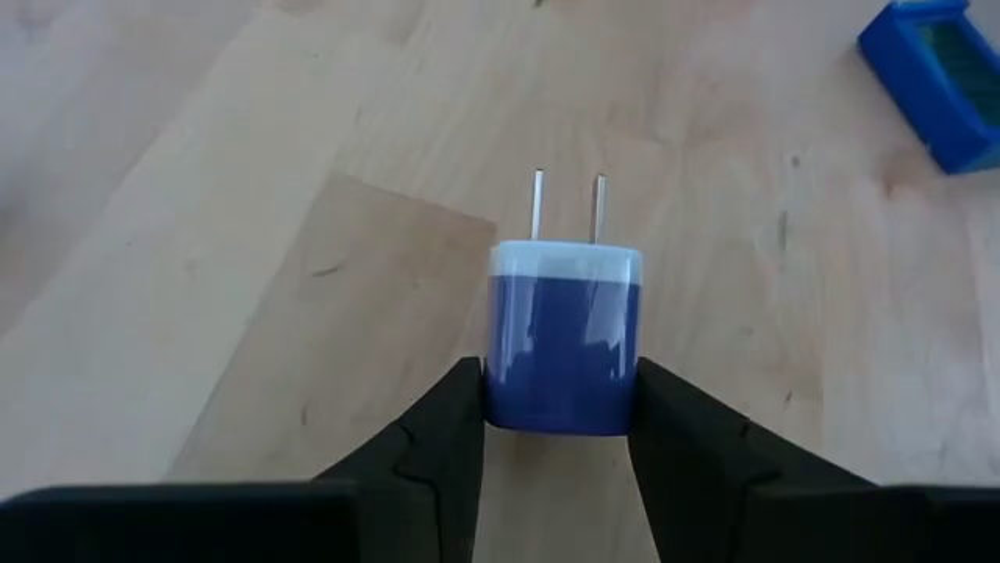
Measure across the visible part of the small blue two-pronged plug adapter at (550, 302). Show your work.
Physical size ≈ 2.9 cm
Endpoints: (491, 299), (639, 308)
Apparent size = sqrt((639 - 491)^2 + (308 - 299)^2) = 148 px
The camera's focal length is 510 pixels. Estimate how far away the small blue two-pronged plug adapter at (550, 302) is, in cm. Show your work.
Depth = focal length * physical size / apparent size = 510 * 2.9 / 148 = 10.0 cm
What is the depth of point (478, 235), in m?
0.13
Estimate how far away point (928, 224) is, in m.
0.15
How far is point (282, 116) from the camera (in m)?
0.14
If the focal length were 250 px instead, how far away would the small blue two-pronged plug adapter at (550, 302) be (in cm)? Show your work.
Depth = focal length * physical size / apparent size = 250 * 2.9 / 148 = 4.9 cm
